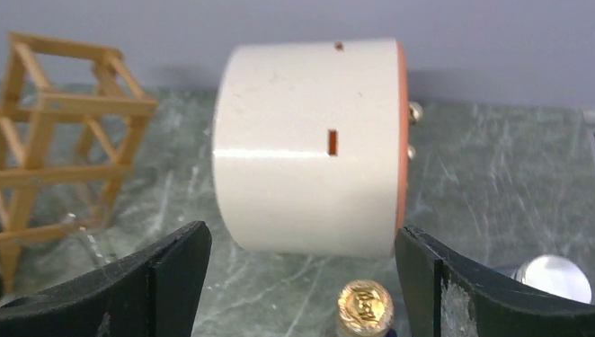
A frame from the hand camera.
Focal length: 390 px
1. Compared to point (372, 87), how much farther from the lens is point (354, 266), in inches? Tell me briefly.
Around 6.9 inches, I think.
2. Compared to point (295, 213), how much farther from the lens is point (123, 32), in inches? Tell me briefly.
Around 11.2 inches, I think.
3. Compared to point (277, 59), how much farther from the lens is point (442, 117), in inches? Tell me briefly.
Around 9.5 inches, I think.
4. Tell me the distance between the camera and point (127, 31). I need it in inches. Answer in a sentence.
The camera is 25.1 inches from point (127, 31).
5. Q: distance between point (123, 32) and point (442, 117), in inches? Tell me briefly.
Around 20.8 inches.
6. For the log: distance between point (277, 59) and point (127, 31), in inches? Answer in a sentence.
I get 14.8 inches.
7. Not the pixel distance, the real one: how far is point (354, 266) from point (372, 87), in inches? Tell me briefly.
Estimated: 10.6 inches.
